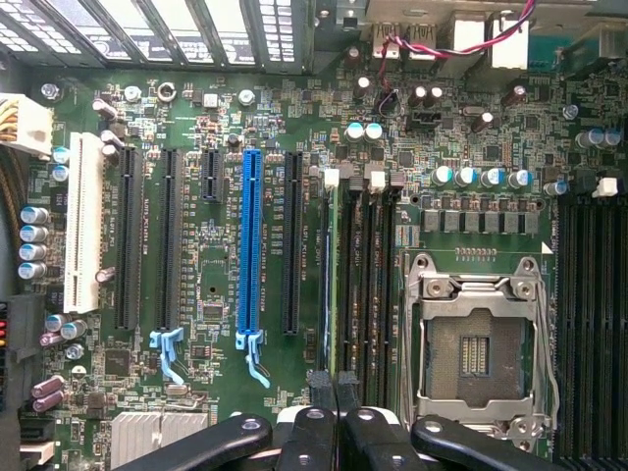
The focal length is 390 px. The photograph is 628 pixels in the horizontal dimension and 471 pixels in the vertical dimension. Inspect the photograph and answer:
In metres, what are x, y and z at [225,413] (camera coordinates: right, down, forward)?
(-0.045, 0.089, 0.198)

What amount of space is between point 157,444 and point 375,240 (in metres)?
0.148

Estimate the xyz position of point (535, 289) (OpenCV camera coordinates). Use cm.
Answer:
(11.6, 2.6, 20.0)

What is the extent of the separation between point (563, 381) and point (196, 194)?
0.215 metres

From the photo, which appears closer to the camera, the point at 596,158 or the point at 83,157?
the point at 83,157

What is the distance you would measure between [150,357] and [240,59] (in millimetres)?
157

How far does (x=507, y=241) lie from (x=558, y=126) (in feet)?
0.227

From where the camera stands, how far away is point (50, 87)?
0.197 m

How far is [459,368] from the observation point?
7.83 inches

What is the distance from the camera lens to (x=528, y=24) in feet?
0.583

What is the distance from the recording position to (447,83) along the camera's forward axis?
204 millimetres

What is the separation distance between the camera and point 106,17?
0.515 ft

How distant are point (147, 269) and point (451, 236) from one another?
0.522 feet

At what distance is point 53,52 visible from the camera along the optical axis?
0.606ft

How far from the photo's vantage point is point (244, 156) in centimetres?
19.2

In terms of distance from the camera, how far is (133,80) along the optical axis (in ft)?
0.655

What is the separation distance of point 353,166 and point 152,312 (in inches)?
5.06

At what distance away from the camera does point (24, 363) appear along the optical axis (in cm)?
18.1

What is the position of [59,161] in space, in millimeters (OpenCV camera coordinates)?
(-126, -39, 189)

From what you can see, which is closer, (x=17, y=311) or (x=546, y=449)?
(x=17, y=311)
